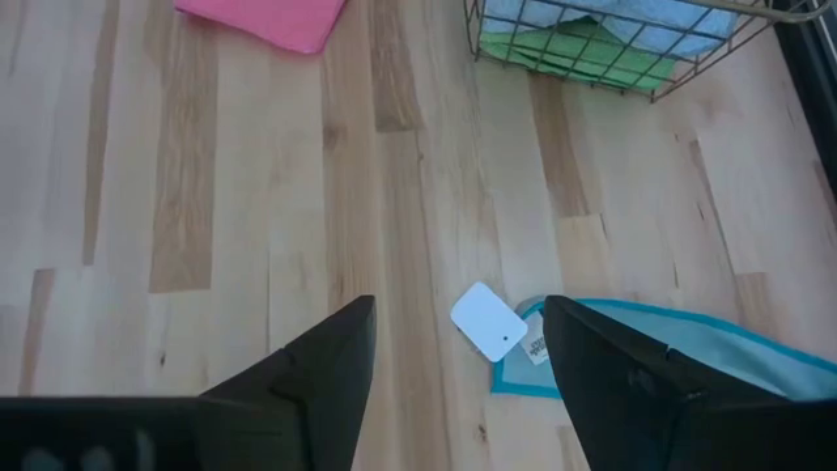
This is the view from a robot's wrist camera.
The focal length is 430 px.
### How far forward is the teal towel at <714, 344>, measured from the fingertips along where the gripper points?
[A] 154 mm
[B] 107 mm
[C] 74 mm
A

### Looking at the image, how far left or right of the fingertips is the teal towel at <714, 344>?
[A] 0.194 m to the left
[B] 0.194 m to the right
B

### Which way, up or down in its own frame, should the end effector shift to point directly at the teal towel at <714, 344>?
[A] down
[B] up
A

